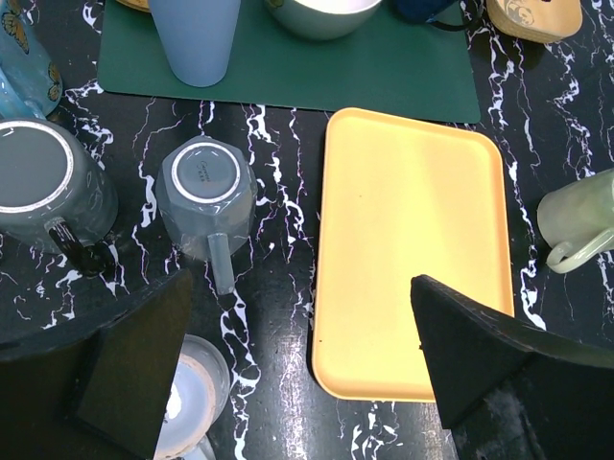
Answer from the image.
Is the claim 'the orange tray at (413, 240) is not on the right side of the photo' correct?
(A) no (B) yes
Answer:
(A)
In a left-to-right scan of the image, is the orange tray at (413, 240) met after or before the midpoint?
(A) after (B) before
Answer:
(A)
